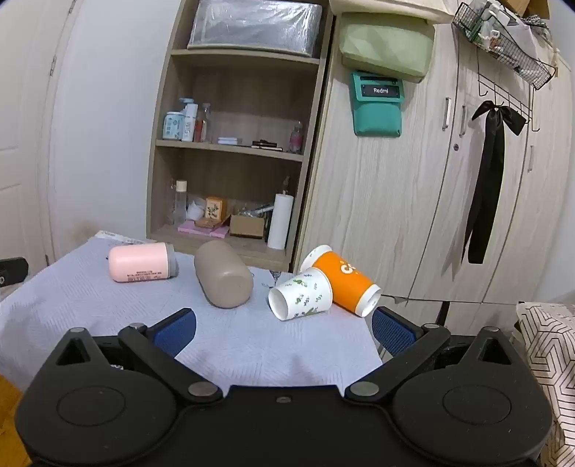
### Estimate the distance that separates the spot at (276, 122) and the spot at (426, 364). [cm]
103.6 cm.

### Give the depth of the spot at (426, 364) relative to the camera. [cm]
6.4 cm.

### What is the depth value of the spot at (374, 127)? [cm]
65.1 cm.

